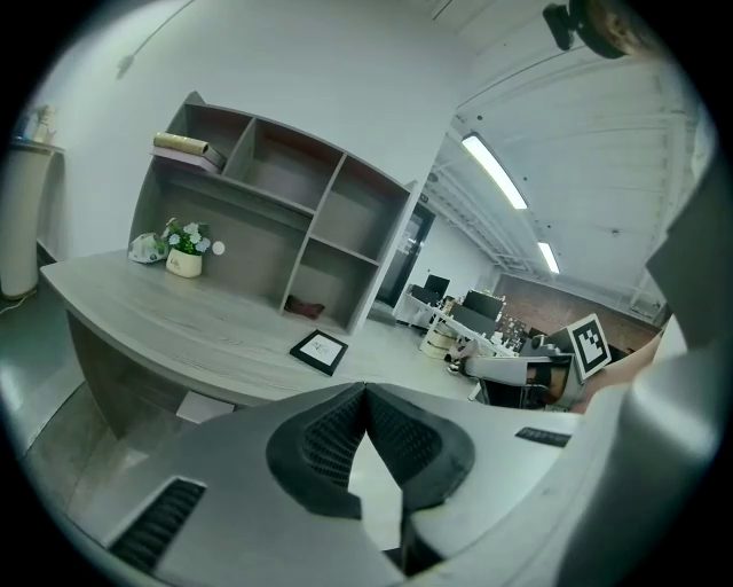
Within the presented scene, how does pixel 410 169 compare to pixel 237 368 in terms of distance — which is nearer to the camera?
pixel 237 368

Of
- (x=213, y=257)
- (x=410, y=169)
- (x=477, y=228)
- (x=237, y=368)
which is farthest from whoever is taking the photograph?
(x=477, y=228)

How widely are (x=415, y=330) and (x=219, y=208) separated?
13.485ft

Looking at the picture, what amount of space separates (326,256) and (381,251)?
0.699 ft

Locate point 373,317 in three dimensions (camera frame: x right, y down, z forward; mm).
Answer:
(155, 511, 3578)

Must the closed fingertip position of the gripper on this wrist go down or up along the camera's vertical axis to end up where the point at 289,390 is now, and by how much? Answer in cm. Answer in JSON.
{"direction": "down", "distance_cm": 12.9}

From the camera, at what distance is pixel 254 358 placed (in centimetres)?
30.9

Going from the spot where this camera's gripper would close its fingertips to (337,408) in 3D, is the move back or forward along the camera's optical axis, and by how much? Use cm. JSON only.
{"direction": "back", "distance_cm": 4.0}

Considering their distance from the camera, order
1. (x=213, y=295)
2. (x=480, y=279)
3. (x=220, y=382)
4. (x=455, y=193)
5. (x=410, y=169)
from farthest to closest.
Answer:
(x=480, y=279) > (x=455, y=193) > (x=410, y=169) > (x=213, y=295) > (x=220, y=382)

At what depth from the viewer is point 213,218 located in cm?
47.6

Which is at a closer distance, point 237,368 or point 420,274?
point 237,368

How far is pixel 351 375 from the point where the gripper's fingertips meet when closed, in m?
0.332

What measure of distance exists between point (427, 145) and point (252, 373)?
3.424 ft

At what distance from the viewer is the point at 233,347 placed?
0.301 m

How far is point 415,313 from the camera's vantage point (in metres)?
3.925

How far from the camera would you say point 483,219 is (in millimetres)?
3022

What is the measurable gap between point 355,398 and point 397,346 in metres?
2.811

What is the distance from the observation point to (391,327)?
3.577 metres

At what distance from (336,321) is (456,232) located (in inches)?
170.40

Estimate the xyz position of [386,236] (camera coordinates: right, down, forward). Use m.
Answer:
(0.073, -0.206, 0.613)

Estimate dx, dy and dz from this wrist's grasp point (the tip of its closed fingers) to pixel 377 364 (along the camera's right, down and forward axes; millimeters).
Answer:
(25, 166, 397)

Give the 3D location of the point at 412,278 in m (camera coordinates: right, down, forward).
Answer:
(1.059, -0.335, 3.852)

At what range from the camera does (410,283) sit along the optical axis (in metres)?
3.881

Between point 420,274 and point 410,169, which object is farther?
point 420,274

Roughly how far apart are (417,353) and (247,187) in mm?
2979

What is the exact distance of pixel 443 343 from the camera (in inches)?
110.74

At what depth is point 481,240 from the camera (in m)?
3.907
